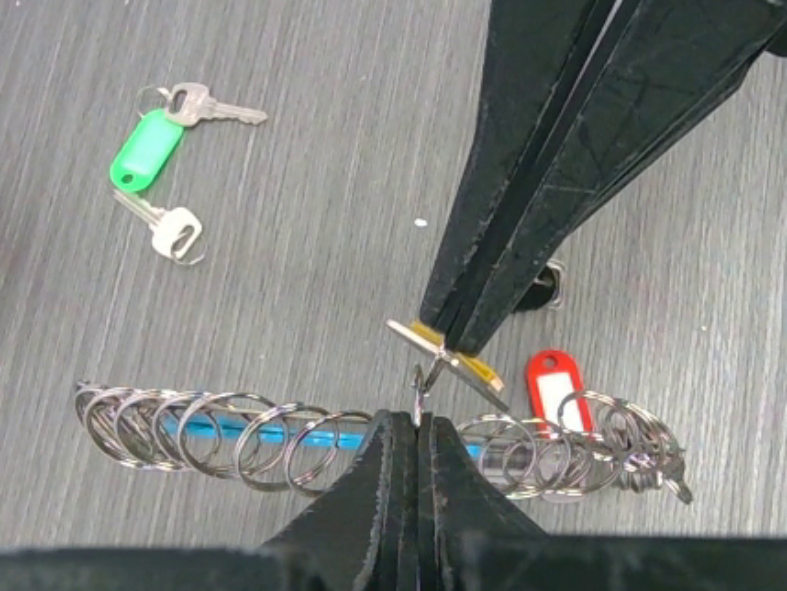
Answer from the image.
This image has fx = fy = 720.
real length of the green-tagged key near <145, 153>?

4.4 cm

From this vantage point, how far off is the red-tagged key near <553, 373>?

31.4 cm

